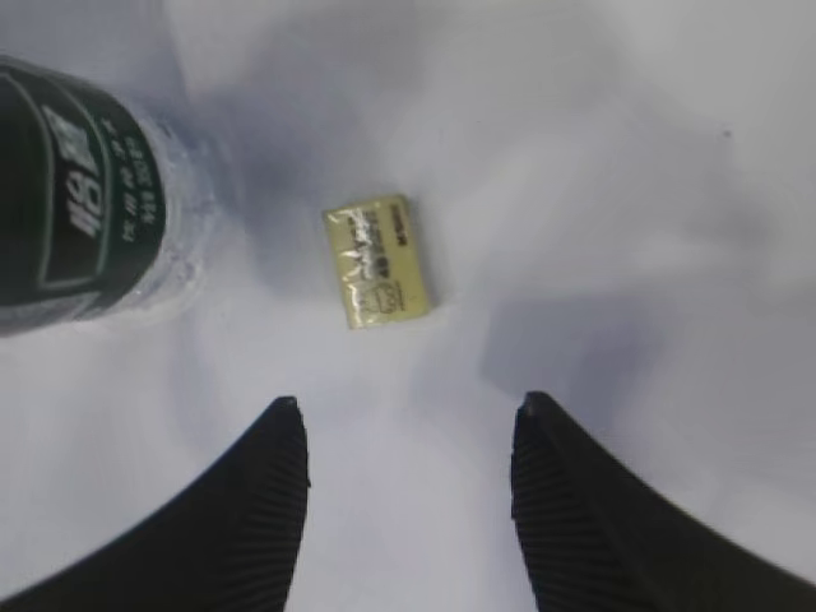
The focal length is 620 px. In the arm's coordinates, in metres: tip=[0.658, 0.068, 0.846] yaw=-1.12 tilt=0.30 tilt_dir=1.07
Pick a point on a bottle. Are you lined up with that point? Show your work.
Bottle: pixel (109, 198)
Where the gripper would land: (435, 339)
Gap right in the picture ≈ -0.062 m
Gap up in the picture ≈ 0.041 m
Picture right, in the arm's axes = (cos(yaw), sin(yaw)) = (cos(-1.12), sin(-1.12)) = (0.436, -0.900)
Picture up, in the arm's axes = (-sin(yaw), cos(yaw)) = (0.900, 0.436)
Move = gap right · picture right + gap up · picture up = -0.062 · (0.436, -0.900) + 0.041 · (0.900, 0.436) = (0.010, 0.074) m
New position = tip + move = (0.658, 0.068) + (0.010, 0.074) = (0.668, 0.142) m
Distance to move = √(0.010² + 0.074²) = 0.075 m
Lined up (within 0.02 m)? 0.075 ≥ 0.02, so no
